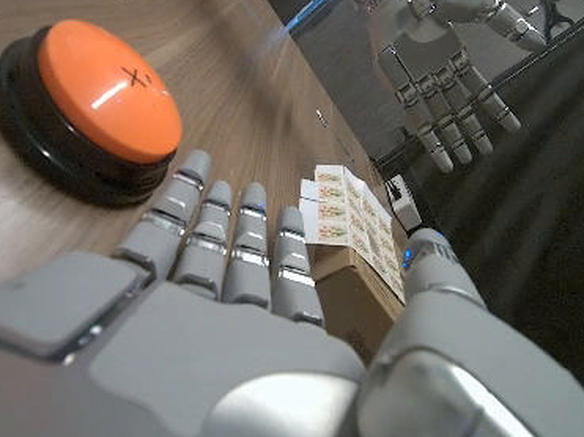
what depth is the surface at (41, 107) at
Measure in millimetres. 144 millimetres
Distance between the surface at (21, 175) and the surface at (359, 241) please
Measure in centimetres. 20.3 centimetres
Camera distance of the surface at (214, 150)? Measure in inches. 11.4 inches
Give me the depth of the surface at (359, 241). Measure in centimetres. 26.0 centimetres
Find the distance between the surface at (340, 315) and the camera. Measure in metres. 0.243 metres
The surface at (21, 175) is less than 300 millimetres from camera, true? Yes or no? yes
